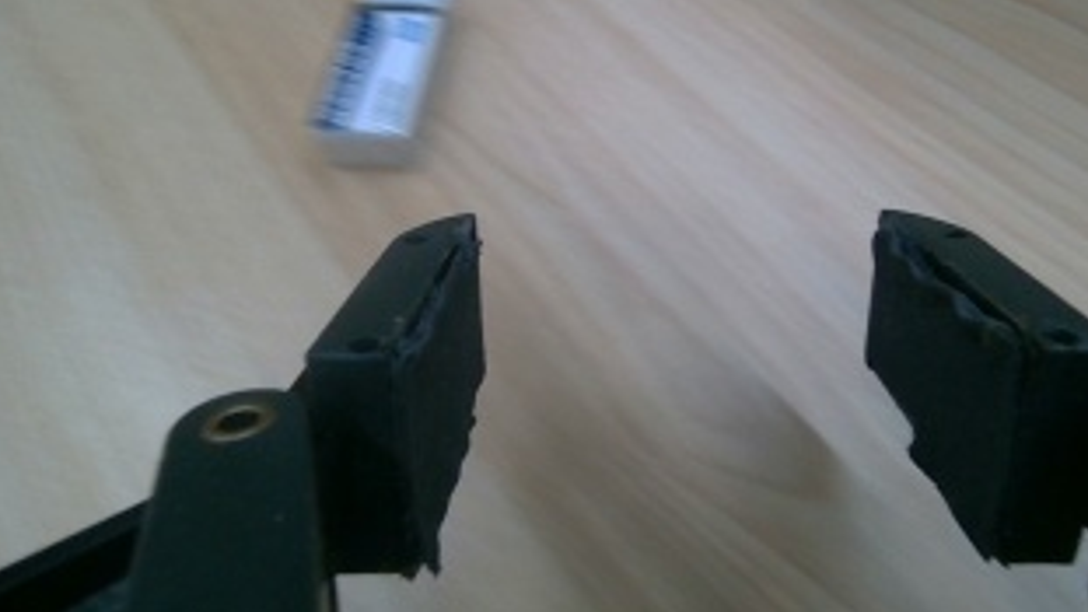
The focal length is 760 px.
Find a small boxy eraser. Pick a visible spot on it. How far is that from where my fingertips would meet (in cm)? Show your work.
Where the fingertips would meet: pixel (674, 257), depth ≈ 11.2 cm
Small boxy eraser: pixel (372, 106), depth ≈ 14.4 cm
Forward = object depth − fingertip depth = 14.4 − 11.2 = 3.2 cm
Right of the fingertips ≈ -5.5 cm
Down from the fingertips ≈ -2.7 cm
Distance = √(forward² + right² + down²) = √(3.2² + (-5.5)² + (-2.7)²) = 6.9 cm
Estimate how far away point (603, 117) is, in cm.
15.1
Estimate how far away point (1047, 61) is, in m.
0.16
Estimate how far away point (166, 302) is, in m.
0.13
